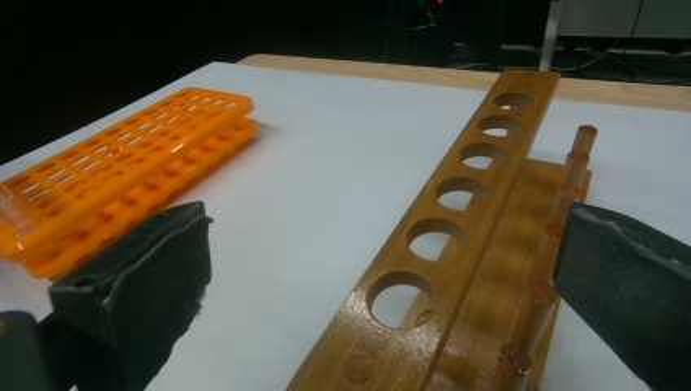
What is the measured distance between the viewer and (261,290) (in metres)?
0.24

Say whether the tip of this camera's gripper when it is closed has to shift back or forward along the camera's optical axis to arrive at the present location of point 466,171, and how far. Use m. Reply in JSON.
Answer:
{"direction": "forward", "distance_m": 0.053}

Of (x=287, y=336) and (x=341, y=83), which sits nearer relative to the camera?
(x=287, y=336)

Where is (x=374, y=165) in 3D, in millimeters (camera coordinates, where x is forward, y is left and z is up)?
(328, -27, 27)

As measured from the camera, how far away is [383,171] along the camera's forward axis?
31.8 centimetres

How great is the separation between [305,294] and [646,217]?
0.23 metres

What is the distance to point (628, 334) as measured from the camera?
68 mm

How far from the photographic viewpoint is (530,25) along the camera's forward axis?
1881 mm

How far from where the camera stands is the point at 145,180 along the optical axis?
0.30m

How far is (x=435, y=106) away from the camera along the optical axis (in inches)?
15.50

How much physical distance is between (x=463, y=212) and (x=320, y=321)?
117mm

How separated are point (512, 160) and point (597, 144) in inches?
7.48

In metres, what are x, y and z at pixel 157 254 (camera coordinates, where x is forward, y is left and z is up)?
(0.066, 0.035, -0.011)

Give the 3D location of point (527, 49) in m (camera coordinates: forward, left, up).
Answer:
(1.948, -1.009, 0.804)

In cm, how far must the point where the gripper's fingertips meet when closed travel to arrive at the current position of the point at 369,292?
3.1

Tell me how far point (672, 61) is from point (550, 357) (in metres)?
2.07

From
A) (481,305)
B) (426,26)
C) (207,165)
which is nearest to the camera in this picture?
(481,305)

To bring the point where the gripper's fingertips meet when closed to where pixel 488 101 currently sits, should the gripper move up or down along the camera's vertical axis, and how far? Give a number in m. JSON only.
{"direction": "up", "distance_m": 0.063}

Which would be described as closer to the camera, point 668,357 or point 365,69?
point 668,357

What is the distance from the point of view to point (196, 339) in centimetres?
21.9

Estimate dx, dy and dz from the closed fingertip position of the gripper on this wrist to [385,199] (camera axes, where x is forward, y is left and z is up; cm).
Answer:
(17.7, -2.4, 0.3)

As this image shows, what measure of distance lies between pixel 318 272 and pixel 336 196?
80 millimetres

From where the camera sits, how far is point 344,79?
1.633ft

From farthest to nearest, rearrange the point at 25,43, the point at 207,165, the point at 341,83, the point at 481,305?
the point at 25,43
the point at 341,83
the point at 207,165
the point at 481,305

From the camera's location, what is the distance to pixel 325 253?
256 millimetres

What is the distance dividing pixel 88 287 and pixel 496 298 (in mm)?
187

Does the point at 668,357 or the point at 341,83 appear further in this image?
the point at 341,83
